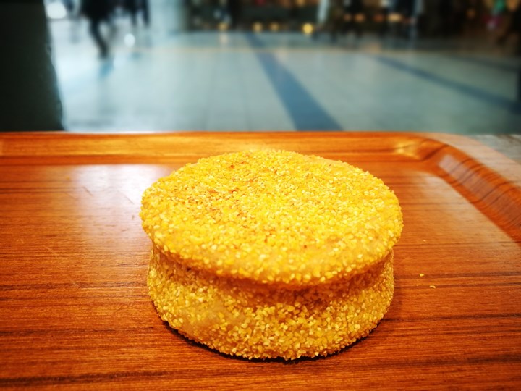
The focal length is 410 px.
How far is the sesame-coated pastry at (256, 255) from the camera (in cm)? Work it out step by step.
Opposite edges: (142, 227), (402, 227)
True size ≈ 9.7 cm
Size in the image = 402 - 142 = 260 px
Depth = focal length · true size / size in the image = 410 · 9.7 / 260 = 15.3 cm
